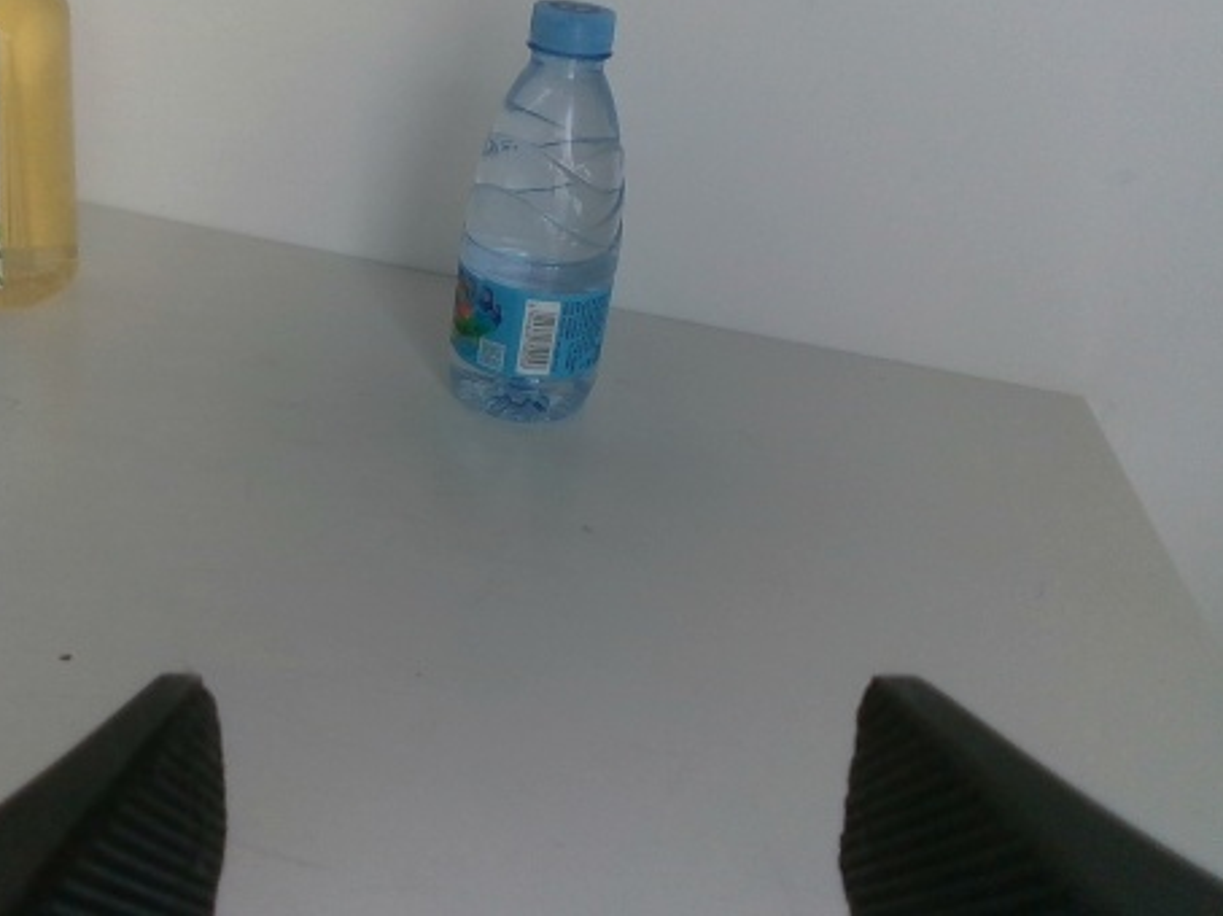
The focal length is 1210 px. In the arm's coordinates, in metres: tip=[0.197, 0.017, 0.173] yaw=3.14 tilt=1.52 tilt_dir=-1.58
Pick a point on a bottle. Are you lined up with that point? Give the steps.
Bottle: at (542, 238)
Spot straight below the gripper: below the image
Error right in the image ≈ 0.023 m
Error up in the image ≈ 0.379 m
Image right, in the arm's axes = (cos(yaw), sin(yaw)) = (cos(3.14), sin(3.14)) = (-1.000, 0.002)
Image up, in the arm's axes = (-sin(yaw), cos(yaw)) = (-0.002, -1.000)
Move = error right × image right + error up × image up = 0.023 × (-1.000, 0.002) + 0.379 × (-0.002, -1.000) = (-0.024, -0.379) m
Target = tip + move = (0.197, 0.017) + (-0.024, -0.379) = (0.173, -0.362) m
Length of the move = √((-0.024)² + (-0.379)²) = 0.380 m
Lined up (within 0.02 m)? 0.380 ≥ 0.02, so no
